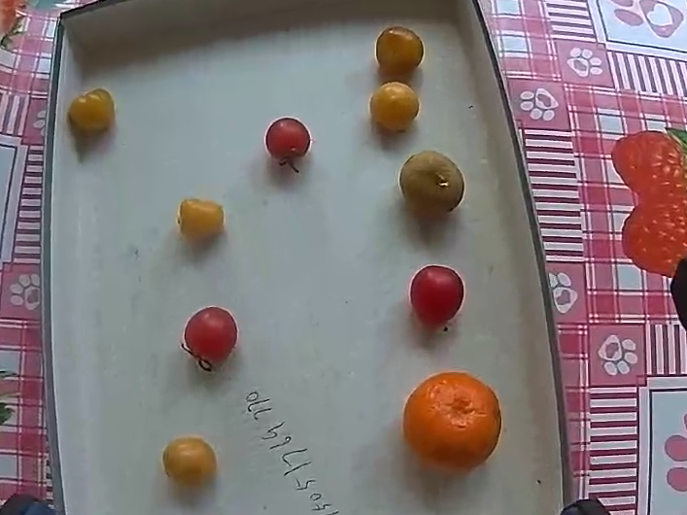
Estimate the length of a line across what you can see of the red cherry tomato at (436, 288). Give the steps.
Physical size ≈ 2.5 cm
Edges: (436, 265), (436, 326)
Size in pixels = 326 - 265 = 61 px
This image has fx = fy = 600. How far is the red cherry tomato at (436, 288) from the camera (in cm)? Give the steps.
Distance = focal length × physical size / size in pixels = 600 × 2.5 / 61 = 24.6 cm
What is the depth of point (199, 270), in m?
0.270
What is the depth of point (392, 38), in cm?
25.8
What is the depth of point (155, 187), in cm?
27.9
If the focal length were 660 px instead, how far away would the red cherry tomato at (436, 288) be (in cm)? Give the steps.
Distance = focal length × physical size / size in pixels = 660 × 2.5 / 61 = 27.0 cm
